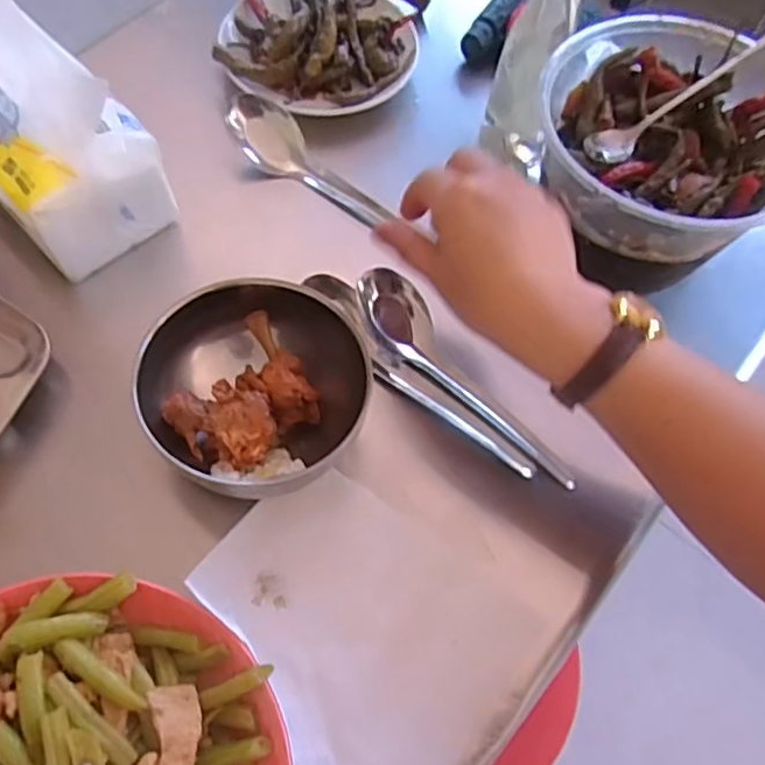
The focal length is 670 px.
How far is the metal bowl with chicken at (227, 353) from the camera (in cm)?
38.7
